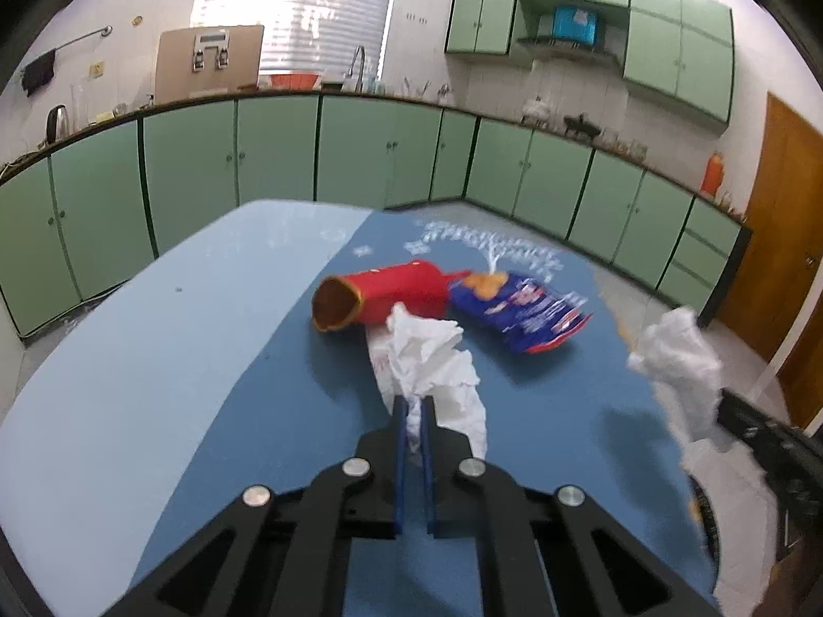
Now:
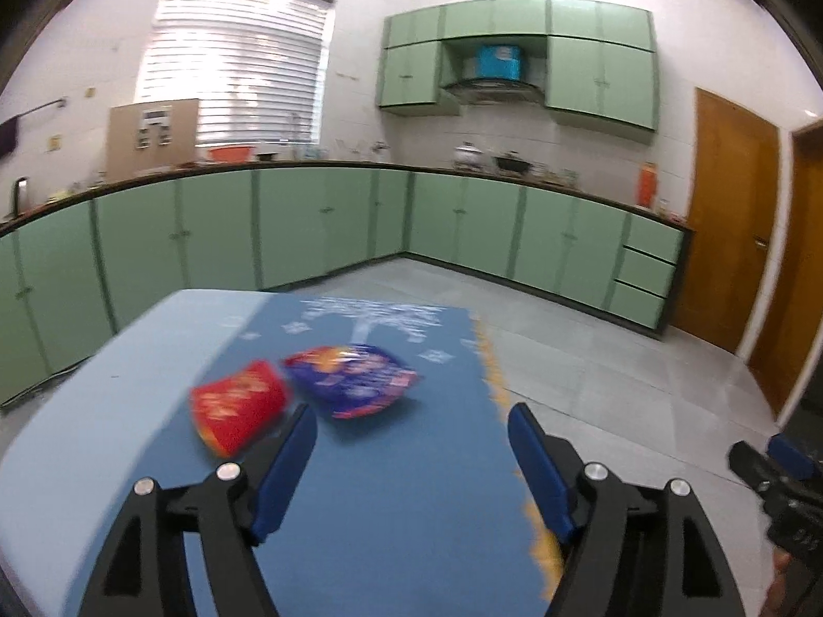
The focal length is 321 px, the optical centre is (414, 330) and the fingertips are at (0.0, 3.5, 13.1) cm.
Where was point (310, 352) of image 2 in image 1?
[462, 274]
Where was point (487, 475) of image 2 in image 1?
[650, 429]
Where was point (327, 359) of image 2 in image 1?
[489, 284]
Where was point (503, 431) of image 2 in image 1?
[648, 387]
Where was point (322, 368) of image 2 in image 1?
[486, 293]
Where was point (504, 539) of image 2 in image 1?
[672, 493]
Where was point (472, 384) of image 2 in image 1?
[612, 336]
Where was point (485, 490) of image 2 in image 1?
[652, 444]
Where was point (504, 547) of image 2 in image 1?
[669, 498]
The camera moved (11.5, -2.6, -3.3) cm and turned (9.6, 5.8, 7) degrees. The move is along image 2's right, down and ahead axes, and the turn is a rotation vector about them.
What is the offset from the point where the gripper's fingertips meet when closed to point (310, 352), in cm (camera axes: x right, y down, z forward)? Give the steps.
Match in image 1: (462, 274)
Lens distortion: small
Corrected for the turn = (462, 274) rotated by (-9.6, -5.8, -7) degrees = (425, 325)
Parallax in x = 425 - 310 = 115 px
Pixels from centre = 425 - 414 = 11 px
Depth = (focal length × move right - pixels from centre × move ahead) / parallax = (321 × 11.5 - 11 × (-3.3)) / 115 = (3691.5 - (-36.3)) / 115 = 3727.8 / 115 = 32.4 cm
Right of the camera ≈ -10.9 cm
Down from the camera ≈ 2.3 cm
From the fingertips = (right, down, depth) - fingertips = (-10.9, 2.3, 32.4) - (0.0, 3.5, 13.1) = (-10.9, -1.2, 19.3) cm
If I closed now, would that point be between the fingertips? no
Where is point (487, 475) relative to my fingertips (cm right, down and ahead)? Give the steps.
Match in image 1: (650, 429)
Lens distortion: too large to triangulate
Estimated depth ≈ 22.6 cm
Right of the camera ≈ 5.7 cm
Down from the camera ≈ 11.3 cm
From the fingertips = (right, down, depth) - fingertips = (5.7, 11.3, 22.6) - (0.0, 3.5, 13.1) = (5.7, 7.8, 9.5) cm
If I closed now, would that point be between the fingertips? no
